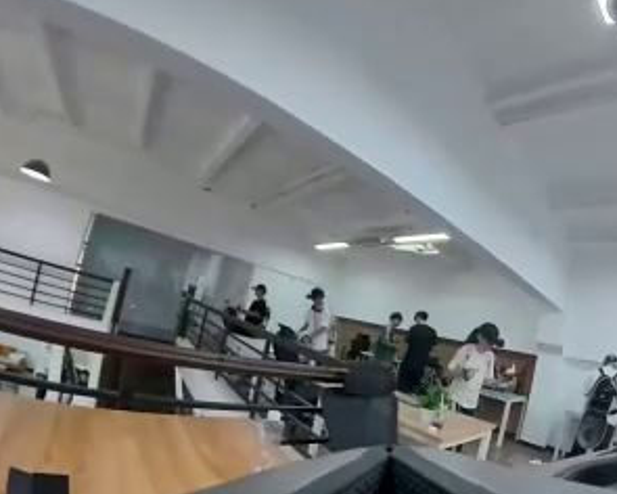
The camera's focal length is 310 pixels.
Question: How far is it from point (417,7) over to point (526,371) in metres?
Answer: 4.79 metres

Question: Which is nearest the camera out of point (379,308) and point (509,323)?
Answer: point (509,323)

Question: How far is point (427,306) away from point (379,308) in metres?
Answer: 1.03 metres

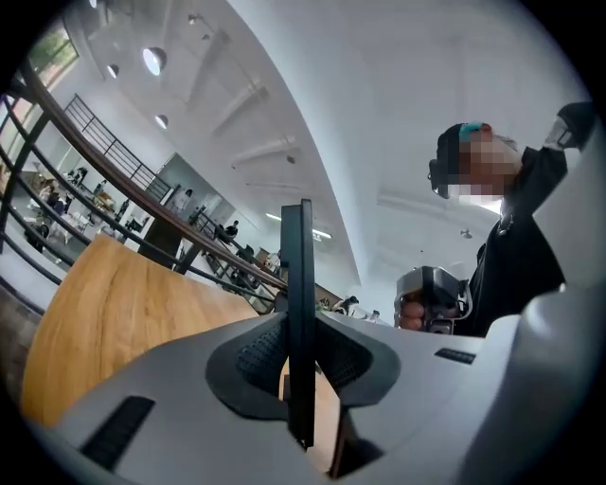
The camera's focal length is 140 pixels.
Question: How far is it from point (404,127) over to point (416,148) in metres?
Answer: 0.37 metres

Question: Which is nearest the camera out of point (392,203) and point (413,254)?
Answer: point (392,203)

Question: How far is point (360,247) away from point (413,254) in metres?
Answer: 1.99 metres

